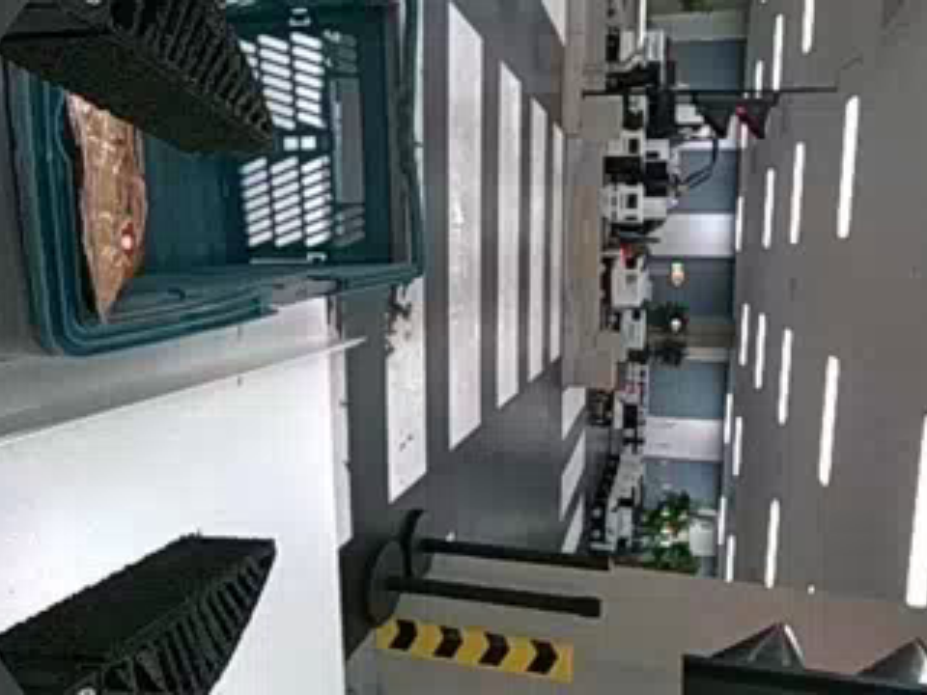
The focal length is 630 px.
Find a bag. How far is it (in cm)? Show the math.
Pixel: (114, 204)
Edges: (102, 110), (123, 288)
Size in the image = √((123 − 102)² + (288 − 110)²) = 179 px
Physical size ≈ 6.0 cm
Distance = focal length × physical size / size in the image = 630 × 6.0 / 179 = 21.1 cm
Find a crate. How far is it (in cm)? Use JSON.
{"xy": [227, 296], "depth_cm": 27.2}
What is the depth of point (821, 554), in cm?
605.6
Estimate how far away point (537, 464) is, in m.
5.657
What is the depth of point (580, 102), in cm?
632.0
